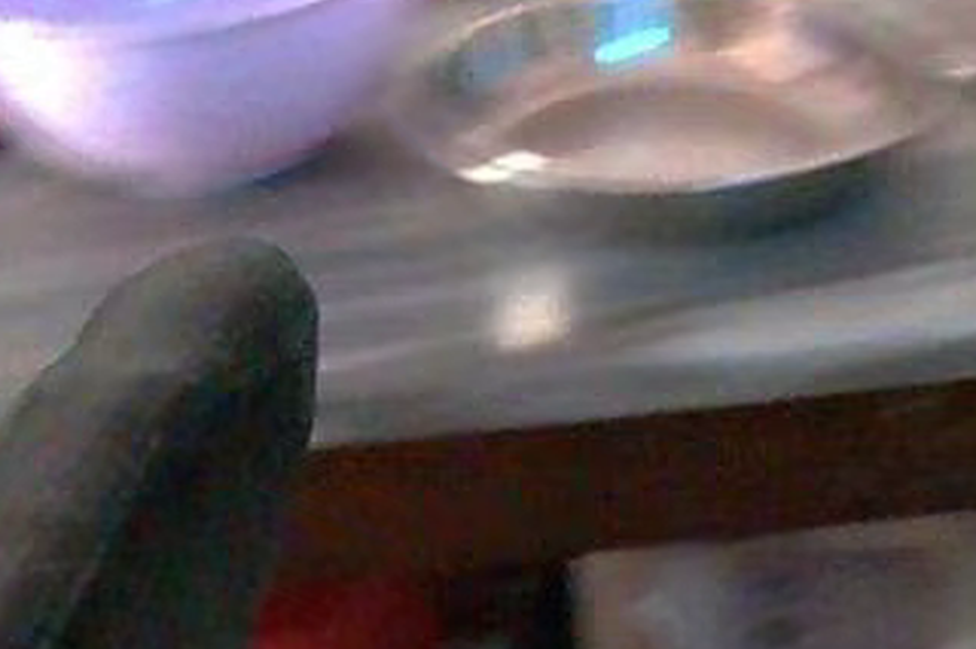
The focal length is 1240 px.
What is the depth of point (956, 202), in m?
0.348
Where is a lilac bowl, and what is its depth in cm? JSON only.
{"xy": [169, 50], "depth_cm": 32.0}
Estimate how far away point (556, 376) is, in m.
0.295
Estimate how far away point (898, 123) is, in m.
0.349
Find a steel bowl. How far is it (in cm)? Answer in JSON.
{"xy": [651, 102], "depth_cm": 40.1}
